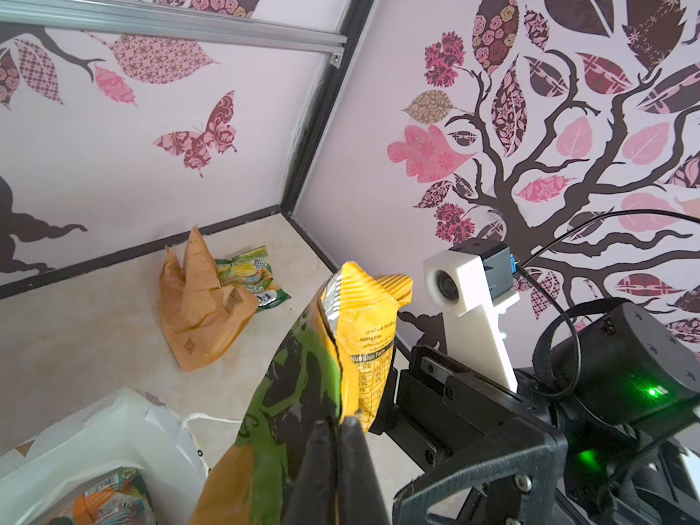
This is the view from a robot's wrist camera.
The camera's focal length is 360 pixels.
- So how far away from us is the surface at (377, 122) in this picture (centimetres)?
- Around 76.3 cm.
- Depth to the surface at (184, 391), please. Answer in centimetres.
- It's 57.4 cm away.
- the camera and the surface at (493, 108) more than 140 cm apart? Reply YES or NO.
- NO
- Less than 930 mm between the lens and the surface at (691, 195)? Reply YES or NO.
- YES
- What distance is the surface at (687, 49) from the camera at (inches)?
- 17.7 in, roughly.
